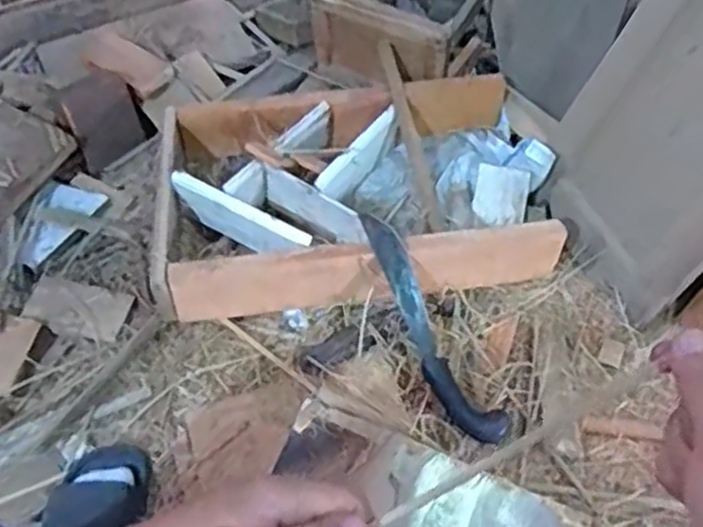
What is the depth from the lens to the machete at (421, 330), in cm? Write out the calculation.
Edge pixels: (359, 216), (498, 444)
Real size across the line of sight ~ 37.4 cm
Size in the image = sqrt((498 - 359)**2 + (444 - 216)**2) = 267 px
Focal length ~ 710 px
Distance from the camera = focal length * real size / size in the image = 710 * 37.4 / 267 = 99.5 cm
